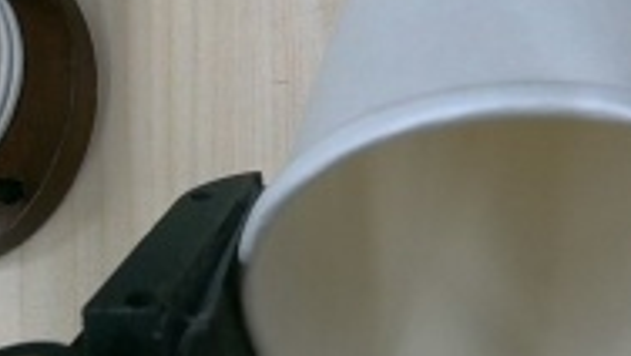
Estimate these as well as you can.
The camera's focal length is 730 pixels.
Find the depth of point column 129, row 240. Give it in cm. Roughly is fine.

I'd say 23 centimetres.

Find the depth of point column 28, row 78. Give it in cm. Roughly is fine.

I'd say 23 centimetres.

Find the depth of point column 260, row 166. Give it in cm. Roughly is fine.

I'd say 21 centimetres.

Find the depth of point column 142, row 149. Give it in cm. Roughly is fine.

I'd say 23 centimetres.

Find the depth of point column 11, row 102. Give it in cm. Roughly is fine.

I'd say 23 centimetres.

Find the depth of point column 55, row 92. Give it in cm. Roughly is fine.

I'd say 23 centimetres.

